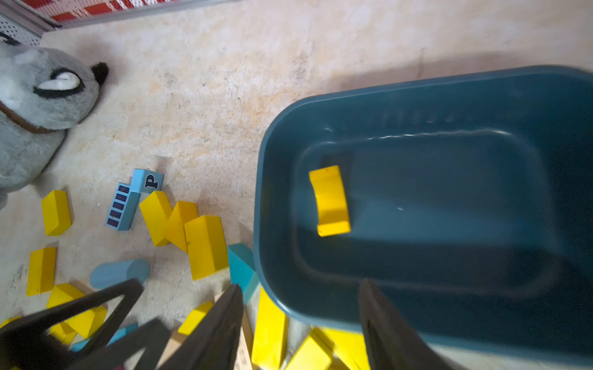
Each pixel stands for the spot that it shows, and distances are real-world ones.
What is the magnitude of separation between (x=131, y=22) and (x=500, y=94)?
1.769ft

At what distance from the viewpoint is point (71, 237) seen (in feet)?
1.04

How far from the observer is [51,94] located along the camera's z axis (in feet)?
0.93

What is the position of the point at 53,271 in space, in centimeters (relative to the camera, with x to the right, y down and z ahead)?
(-36.6, 12.5, 31.0)

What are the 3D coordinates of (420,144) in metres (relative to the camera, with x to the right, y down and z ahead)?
(0.116, -0.033, 0.197)

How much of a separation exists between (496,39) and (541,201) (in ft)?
0.49

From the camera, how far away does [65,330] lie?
26.7 centimetres

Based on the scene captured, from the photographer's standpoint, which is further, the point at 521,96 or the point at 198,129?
the point at 198,129

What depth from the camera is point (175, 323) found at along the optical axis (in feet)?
0.80

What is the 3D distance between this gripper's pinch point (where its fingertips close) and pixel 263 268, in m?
0.07

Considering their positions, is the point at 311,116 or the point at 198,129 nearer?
the point at 311,116

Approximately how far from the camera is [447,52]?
212 millimetres

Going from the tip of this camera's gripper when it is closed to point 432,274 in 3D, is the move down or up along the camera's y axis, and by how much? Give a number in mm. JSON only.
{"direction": "down", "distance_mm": 24}

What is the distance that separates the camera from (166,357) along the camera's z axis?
8.76 inches

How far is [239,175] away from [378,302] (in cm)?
21.0

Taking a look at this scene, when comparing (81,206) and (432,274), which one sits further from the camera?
(81,206)

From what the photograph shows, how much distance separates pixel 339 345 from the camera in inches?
7.01

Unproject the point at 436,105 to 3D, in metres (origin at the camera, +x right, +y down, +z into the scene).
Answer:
(0.112, -0.057, 0.167)

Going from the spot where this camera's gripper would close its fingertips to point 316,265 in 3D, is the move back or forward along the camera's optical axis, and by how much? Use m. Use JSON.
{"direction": "forward", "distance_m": 0.110}

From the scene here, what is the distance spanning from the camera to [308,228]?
21.5 cm

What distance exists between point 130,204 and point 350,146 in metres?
0.30

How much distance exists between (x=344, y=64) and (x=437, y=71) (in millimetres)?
96

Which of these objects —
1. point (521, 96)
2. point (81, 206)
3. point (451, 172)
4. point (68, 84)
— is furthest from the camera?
point (81, 206)

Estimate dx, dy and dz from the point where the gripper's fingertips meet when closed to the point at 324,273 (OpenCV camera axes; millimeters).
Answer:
(25, 32, 107)

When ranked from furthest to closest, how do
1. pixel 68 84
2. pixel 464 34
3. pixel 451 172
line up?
pixel 68 84
pixel 464 34
pixel 451 172

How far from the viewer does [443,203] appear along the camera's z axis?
185 mm

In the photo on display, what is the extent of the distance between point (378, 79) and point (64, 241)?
49.3 cm
